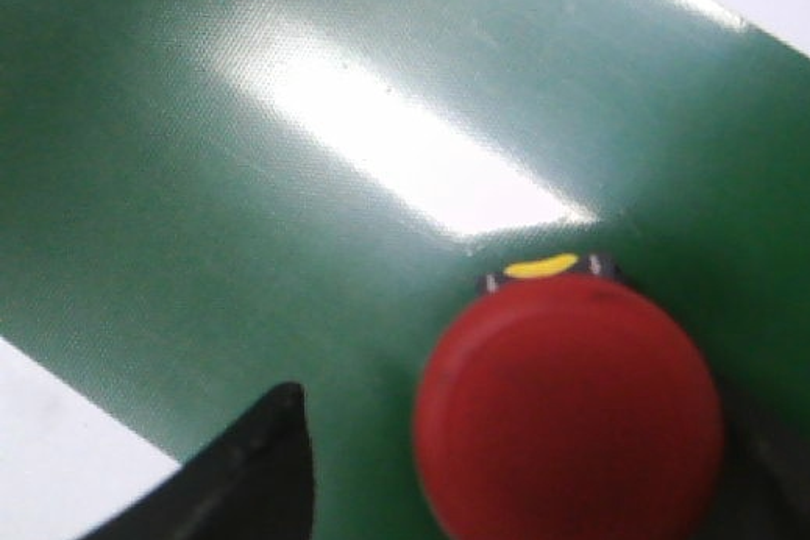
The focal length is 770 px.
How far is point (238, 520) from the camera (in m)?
0.084
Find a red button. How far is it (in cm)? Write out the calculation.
Position in the image: (570, 434)
Opposite edges: (415, 435), (721, 435)
Apparent span = 721 - 415 = 306 px
Actual span ≈ 4.0 cm
Distance = focal length × actual span / apparent span = 770 × 4.0 / 306 = 10.1 cm
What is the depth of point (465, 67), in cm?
17.1
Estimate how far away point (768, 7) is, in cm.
23.9
